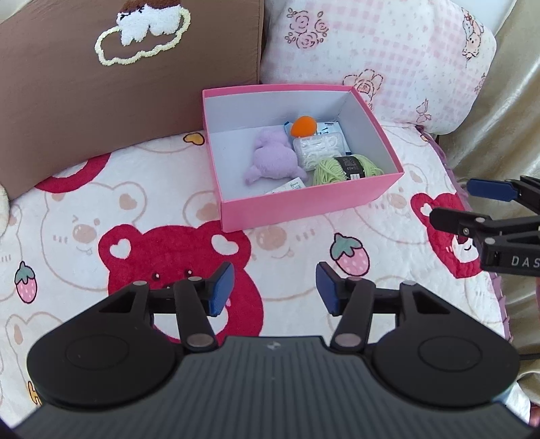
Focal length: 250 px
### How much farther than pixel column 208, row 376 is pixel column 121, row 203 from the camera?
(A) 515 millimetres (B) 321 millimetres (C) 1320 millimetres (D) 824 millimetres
(B) 321 millimetres

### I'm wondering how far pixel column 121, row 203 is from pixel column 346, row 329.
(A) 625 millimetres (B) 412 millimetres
(B) 412 millimetres

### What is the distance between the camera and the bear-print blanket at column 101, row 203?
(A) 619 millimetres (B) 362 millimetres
(B) 362 millimetres

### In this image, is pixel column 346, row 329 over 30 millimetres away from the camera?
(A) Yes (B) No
(A) Yes

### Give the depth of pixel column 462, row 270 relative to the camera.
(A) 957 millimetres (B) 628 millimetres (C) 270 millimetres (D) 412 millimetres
(D) 412 millimetres

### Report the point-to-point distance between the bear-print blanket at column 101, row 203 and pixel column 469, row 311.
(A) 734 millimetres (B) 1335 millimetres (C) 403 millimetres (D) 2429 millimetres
(A) 734 millimetres

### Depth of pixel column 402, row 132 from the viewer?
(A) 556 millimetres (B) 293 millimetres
(A) 556 millimetres

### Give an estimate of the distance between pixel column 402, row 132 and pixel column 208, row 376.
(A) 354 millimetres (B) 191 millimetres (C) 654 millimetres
(C) 654 millimetres

